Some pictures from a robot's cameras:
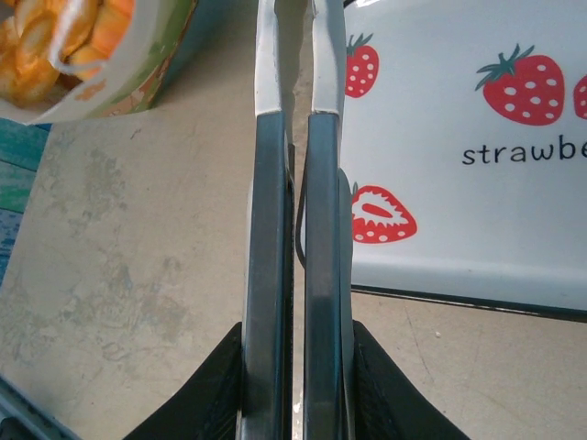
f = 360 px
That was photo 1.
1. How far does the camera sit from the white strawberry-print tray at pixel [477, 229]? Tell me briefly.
About 9.4 in from the camera.
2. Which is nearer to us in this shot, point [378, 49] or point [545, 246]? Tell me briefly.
That's point [545, 246].
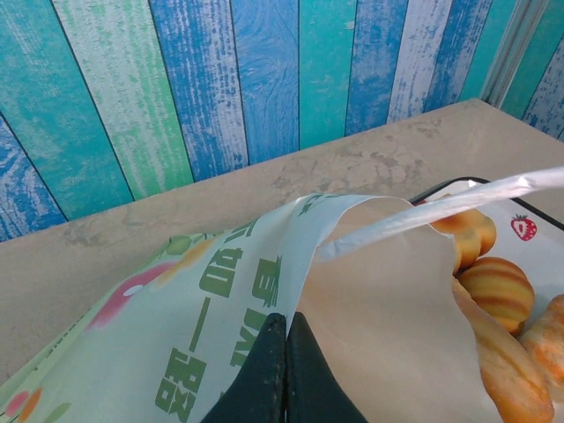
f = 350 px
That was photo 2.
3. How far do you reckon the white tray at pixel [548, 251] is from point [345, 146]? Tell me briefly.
That's roughly 12.7 in.
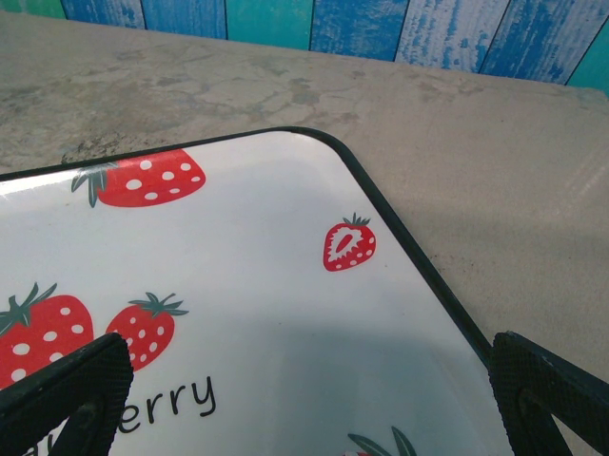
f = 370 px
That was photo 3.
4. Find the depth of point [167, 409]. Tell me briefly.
6.2 in.
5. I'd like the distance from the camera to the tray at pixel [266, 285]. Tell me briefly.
Estimated at 7.9 in.
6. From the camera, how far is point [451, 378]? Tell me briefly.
Point [451, 378] sits about 6.9 in away.
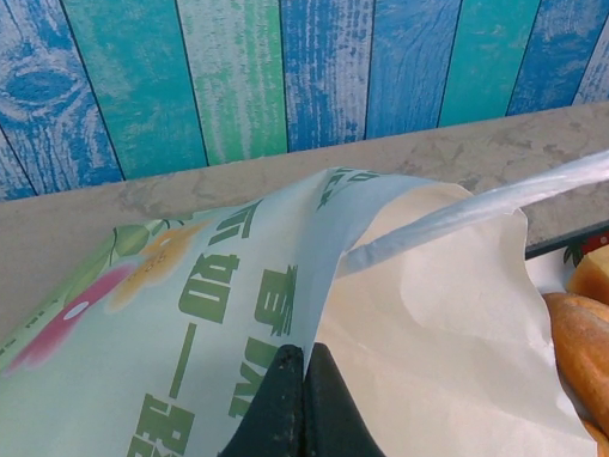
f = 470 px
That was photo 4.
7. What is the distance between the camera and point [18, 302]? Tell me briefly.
15.7 in or so.
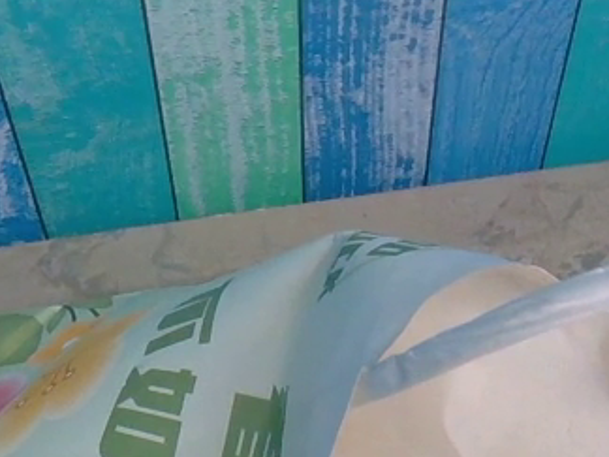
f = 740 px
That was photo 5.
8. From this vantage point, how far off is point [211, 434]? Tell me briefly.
The depth is 5.4 in.
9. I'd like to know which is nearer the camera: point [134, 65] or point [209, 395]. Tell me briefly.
Point [209, 395], by the look of it.
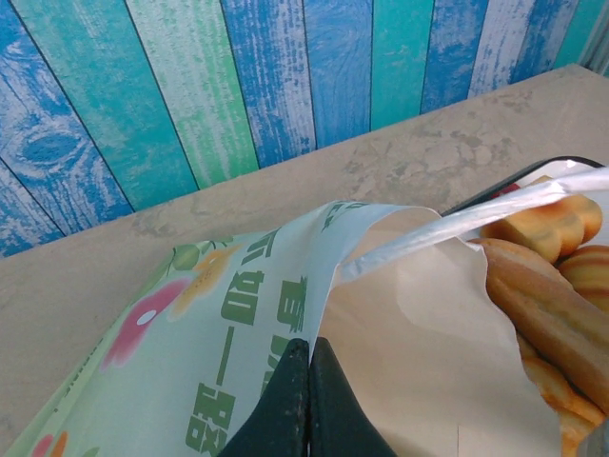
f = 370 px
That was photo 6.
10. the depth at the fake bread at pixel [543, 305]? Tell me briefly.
That's 12.2 in.
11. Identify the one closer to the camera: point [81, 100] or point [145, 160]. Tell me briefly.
Point [81, 100], I think.
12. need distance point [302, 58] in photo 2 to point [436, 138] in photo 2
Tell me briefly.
My estimate is 11.0 in.
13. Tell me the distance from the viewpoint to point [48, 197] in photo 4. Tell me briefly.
About 19.2 in.
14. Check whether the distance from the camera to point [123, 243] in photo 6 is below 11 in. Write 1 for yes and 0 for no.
0
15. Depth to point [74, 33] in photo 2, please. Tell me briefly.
It's roughly 14.6 in from the lens.
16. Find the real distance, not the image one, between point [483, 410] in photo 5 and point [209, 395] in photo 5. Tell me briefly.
About 2.4 in apart.
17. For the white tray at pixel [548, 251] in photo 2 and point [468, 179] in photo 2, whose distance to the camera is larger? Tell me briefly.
point [468, 179] in photo 2
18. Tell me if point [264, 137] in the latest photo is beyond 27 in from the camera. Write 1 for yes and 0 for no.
0
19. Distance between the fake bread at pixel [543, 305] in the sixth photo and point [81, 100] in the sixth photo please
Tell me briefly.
It's about 19.9 in.
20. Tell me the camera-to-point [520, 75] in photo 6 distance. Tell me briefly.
Looks like 25.7 in.
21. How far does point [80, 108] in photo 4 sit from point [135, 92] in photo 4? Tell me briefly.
Just about 2.2 in.
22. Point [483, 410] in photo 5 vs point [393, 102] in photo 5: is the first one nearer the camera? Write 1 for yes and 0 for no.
1
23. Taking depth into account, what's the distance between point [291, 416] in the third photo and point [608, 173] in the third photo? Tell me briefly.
It comes to 12.1 in.
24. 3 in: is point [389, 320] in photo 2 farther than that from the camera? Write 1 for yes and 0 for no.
1
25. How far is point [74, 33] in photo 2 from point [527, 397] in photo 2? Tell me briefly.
approx 21.6 in
